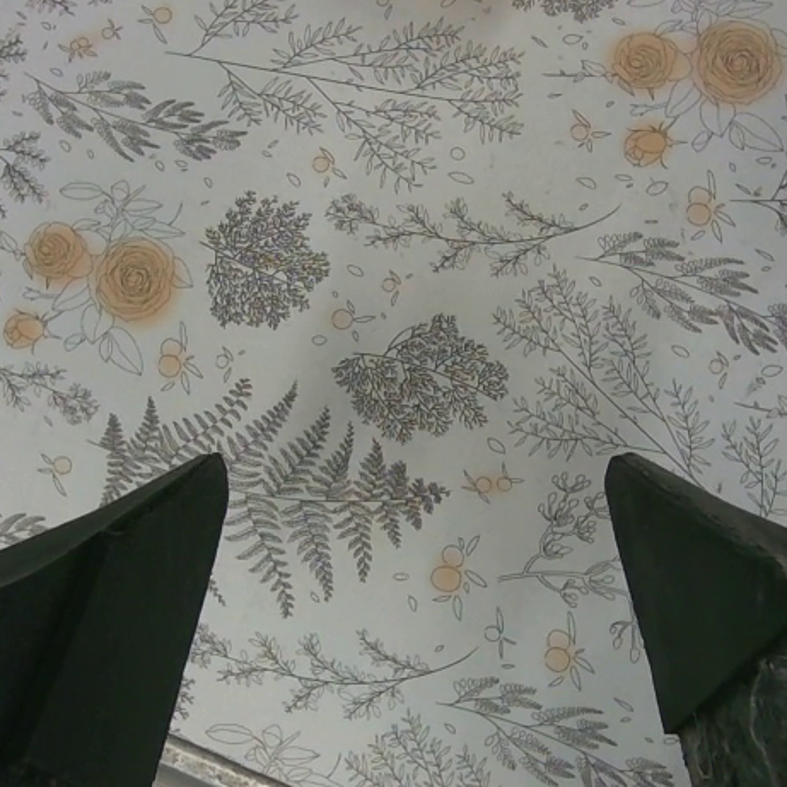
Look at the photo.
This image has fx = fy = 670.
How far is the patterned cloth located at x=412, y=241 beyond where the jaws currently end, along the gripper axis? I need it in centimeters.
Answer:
About 15.9 centimeters.
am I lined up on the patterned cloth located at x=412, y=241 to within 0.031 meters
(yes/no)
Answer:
No.
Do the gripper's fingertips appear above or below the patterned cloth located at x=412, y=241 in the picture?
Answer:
Below.
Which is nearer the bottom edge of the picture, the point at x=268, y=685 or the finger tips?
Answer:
The point at x=268, y=685.
